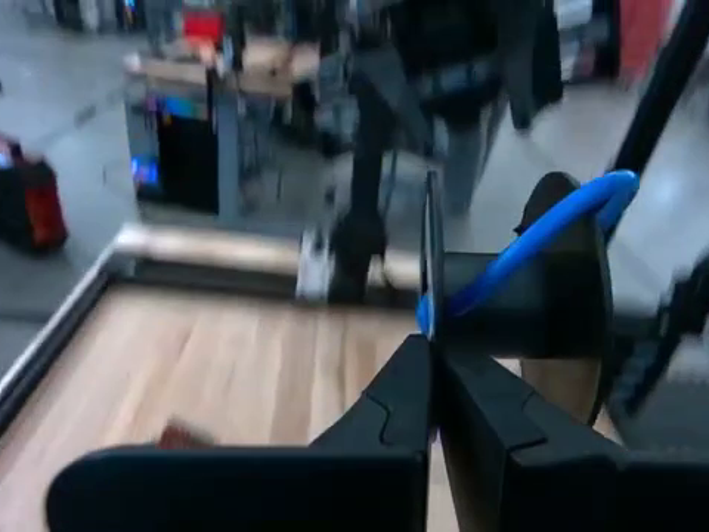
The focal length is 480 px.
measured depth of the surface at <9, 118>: 3.22 m.
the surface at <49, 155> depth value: 2.88 m.
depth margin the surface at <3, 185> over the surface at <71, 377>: 1.33 m.
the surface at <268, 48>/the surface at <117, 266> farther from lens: The surface at <268, 48>.
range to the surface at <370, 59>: 0.26 m.
